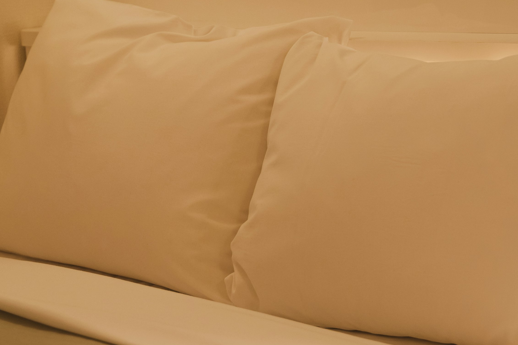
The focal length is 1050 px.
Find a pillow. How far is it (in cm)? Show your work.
Position in the image: (135, 142)
Opposite edges: (3, 250), (336, 18)
Apparent span = √((336 − 3)² + (250 − 18)²) = 406 px
True span ≈ 70.0 cm
Depth = focal length × true span ÷ apparent span = 1050 × 70.0 ÷ 406 = 181.0 cm
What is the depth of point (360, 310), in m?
1.529
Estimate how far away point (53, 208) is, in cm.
185.7
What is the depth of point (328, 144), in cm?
157.7
